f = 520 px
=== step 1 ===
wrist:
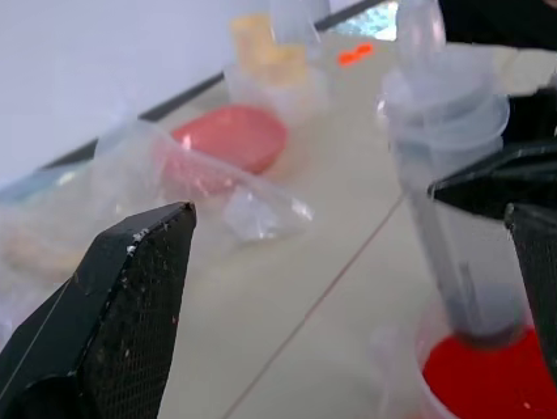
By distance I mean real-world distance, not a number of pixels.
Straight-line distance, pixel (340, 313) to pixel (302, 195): 15.2 centimeters.
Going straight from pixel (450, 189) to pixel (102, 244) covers 12.3 centimeters.
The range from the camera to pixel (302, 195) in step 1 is 50.6 centimeters.
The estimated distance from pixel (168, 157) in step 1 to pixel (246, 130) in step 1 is 11.3 centimeters.
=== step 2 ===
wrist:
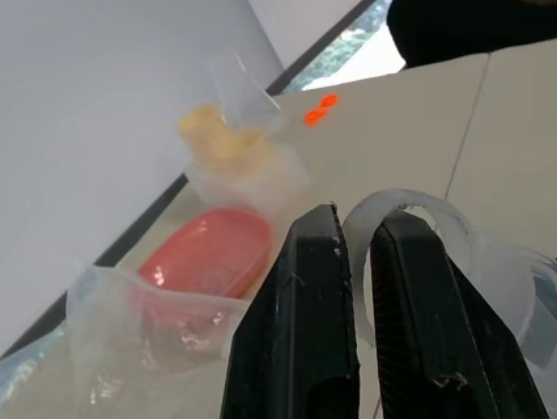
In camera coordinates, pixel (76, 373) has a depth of 43.2 centimeters.
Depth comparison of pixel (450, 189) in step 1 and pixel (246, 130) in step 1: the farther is pixel (246, 130) in step 1.
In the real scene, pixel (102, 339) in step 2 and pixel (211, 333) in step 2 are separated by 10.4 centimeters, point to point.
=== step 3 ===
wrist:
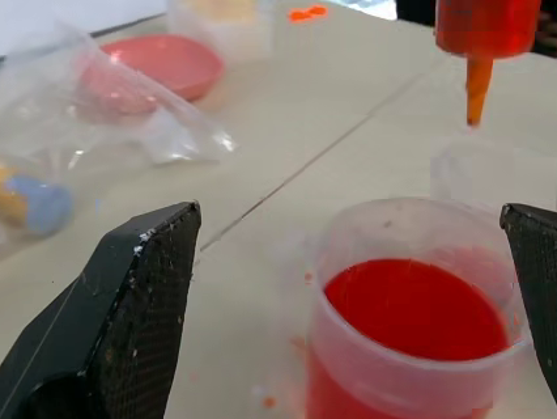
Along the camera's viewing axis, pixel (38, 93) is 45.9 centimeters out.
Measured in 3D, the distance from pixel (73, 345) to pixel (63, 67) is 47.2 centimeters.
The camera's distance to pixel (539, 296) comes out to 8.7 centimeters.
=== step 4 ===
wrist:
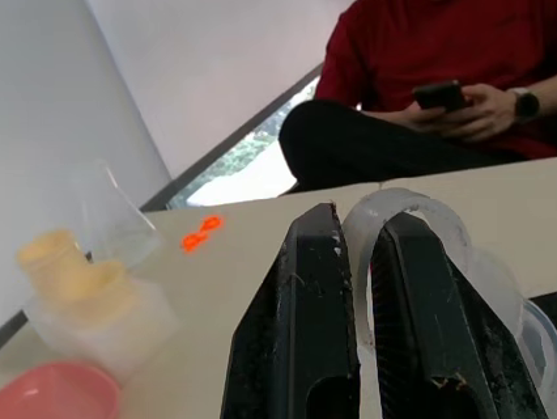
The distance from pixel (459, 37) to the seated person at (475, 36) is 3.0 centimeters.
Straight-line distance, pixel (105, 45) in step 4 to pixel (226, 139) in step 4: 36.2 centimeters.
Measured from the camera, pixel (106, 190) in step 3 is 41.0 centimeters away.
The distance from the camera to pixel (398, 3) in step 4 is 103.6 centimeters.
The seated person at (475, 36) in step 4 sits 97.2 centimeters from the camera.
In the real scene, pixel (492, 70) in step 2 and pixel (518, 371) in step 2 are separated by 61.3 centimeters, point to point.
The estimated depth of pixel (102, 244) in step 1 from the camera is 7.6 centimeters.
